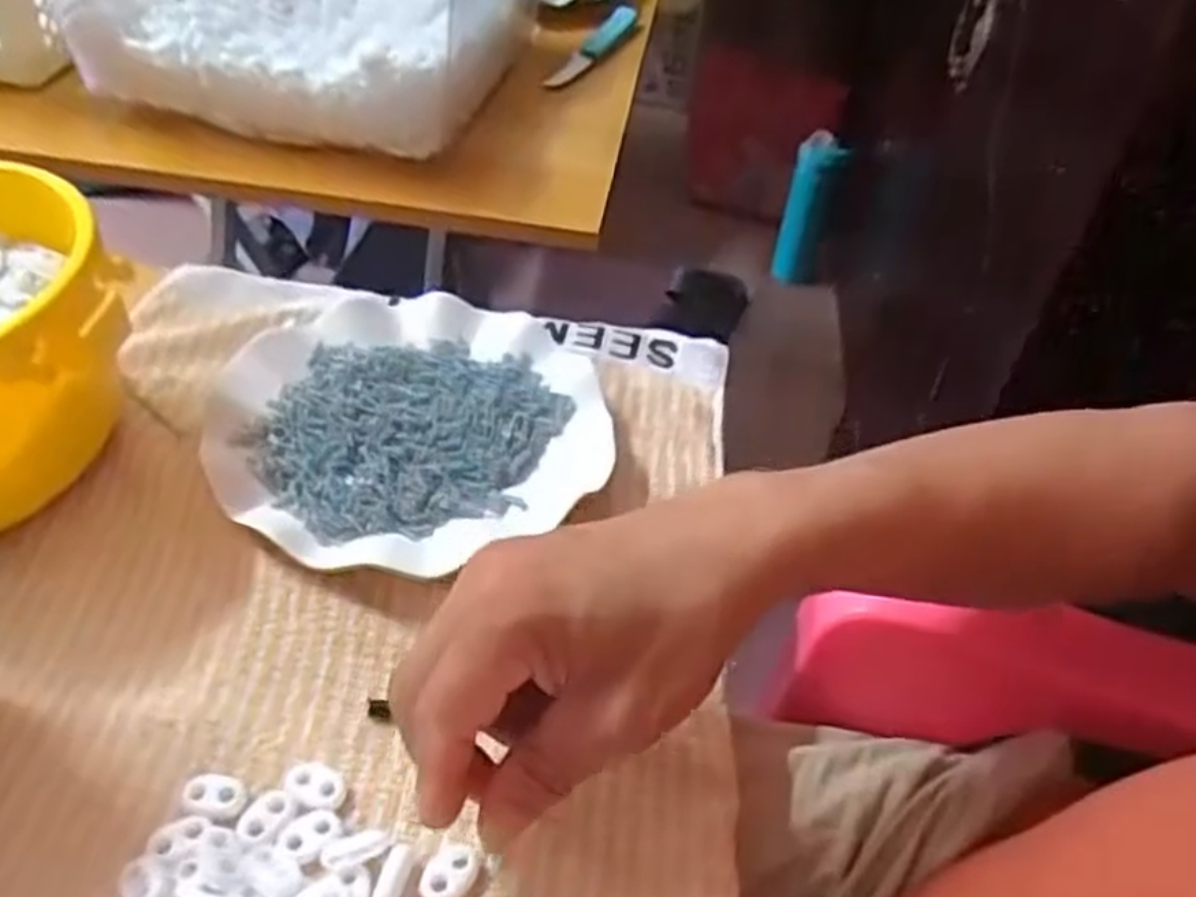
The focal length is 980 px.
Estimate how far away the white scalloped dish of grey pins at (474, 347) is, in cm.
46.6
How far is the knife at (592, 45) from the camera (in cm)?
82.6
